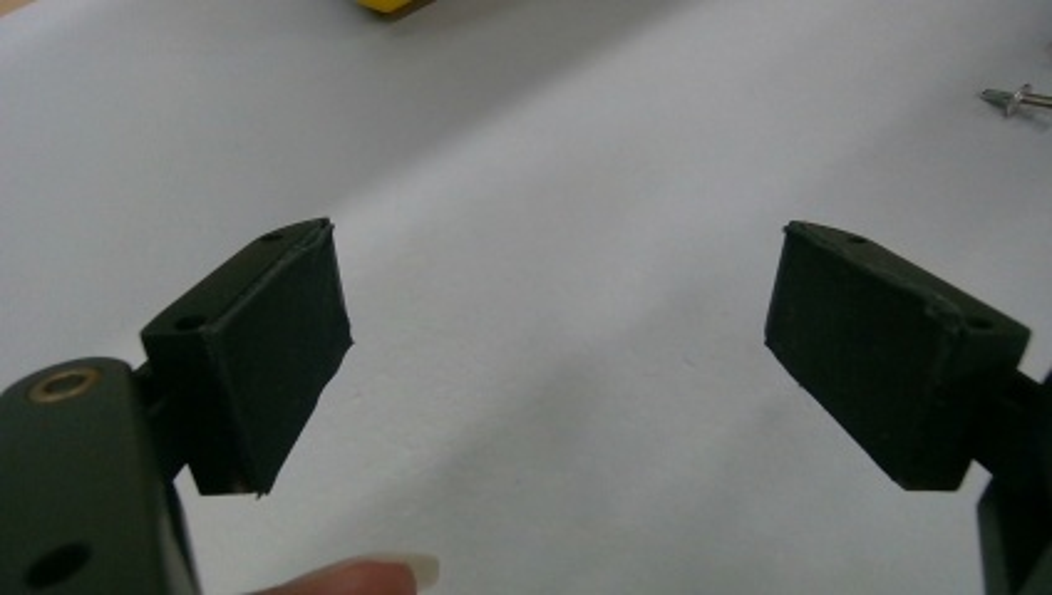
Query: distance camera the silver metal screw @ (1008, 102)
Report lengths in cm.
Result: Maybe 16.4 centimeters.
